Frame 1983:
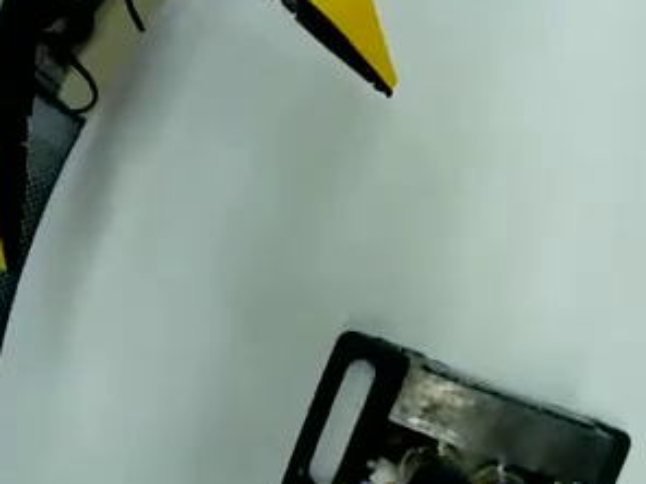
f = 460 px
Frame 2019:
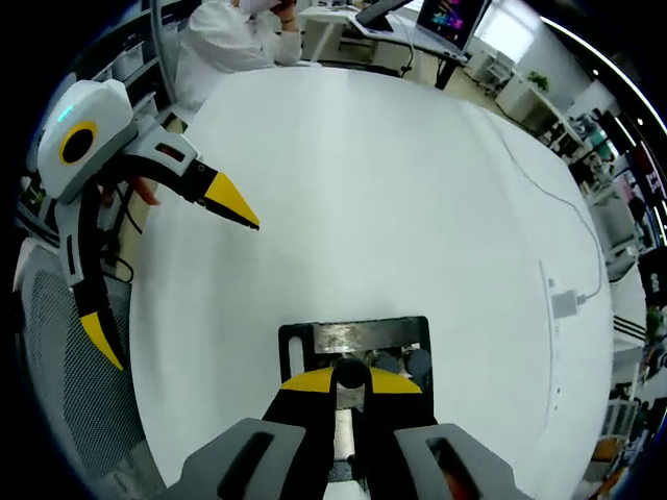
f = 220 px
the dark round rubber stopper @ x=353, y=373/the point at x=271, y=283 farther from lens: point at x=271, y=283
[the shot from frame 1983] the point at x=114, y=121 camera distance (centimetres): 23.2
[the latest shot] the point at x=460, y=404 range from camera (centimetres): 17.7
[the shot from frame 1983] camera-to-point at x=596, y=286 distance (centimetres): 17.6
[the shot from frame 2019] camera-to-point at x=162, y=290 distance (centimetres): 16.5
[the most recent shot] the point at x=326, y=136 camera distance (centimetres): 25.3
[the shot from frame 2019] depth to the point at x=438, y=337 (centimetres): 19.7
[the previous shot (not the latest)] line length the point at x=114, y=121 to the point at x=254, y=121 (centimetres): 8.5
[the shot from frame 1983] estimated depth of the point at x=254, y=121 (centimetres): 21.6
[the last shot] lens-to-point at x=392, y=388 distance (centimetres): 8.2
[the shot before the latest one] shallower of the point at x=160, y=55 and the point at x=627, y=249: point at x=627, y=249
